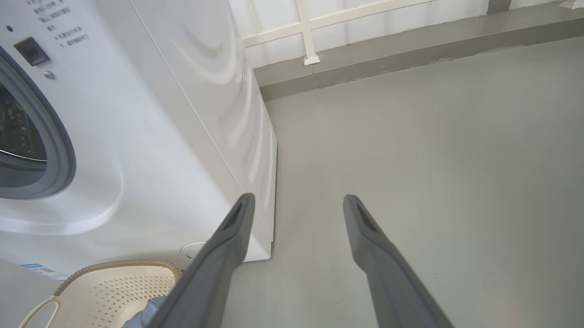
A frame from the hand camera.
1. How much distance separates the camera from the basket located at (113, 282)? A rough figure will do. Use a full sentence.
The depth of the basket located at (113, 282) is 17in.
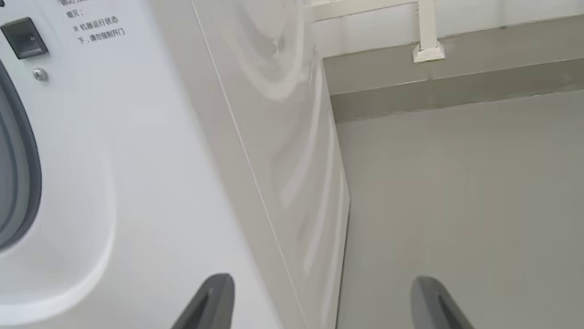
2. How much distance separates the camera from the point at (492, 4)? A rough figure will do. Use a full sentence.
The depth of the point at (492, 4) is 44in.
